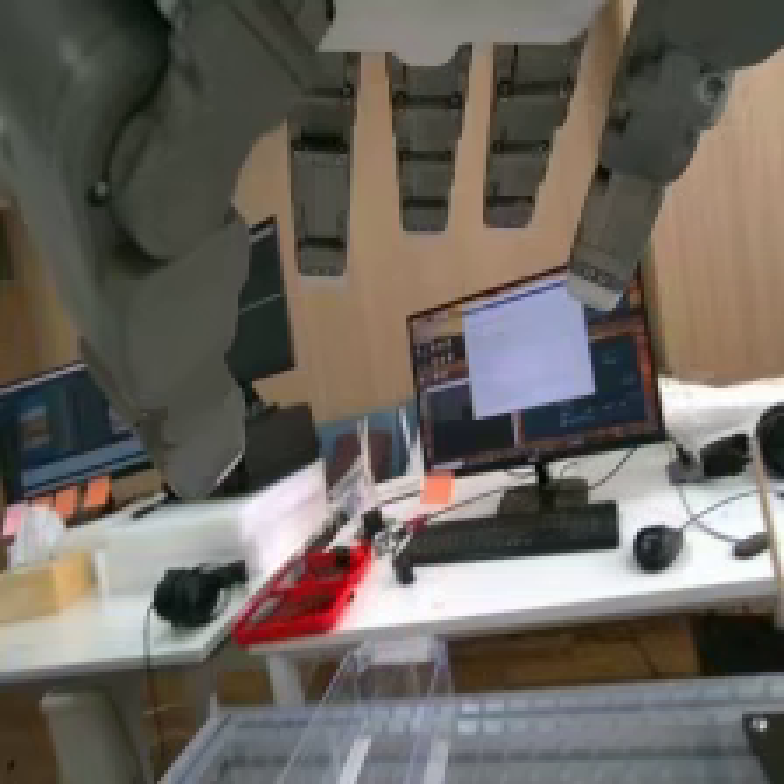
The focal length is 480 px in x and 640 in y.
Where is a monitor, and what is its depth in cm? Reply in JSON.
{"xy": [516, 372], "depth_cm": 111.2}
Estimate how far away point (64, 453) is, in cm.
168.7
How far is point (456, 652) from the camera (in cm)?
215.2
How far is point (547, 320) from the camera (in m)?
1.085
